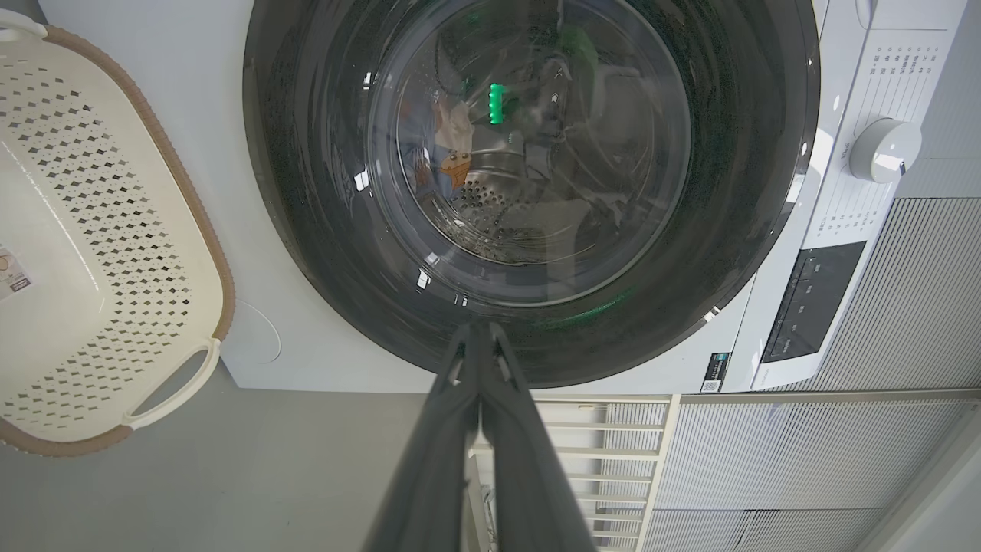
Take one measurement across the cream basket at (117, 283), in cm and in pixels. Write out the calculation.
Physical size ≈ 29.7 cm
Opposite edges: (117, 64), (117, 441)
Size in the image = 441 - 64 = 377 px
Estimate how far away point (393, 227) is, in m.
0.381
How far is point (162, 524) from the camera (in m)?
0.424
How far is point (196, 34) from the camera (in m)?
0.306
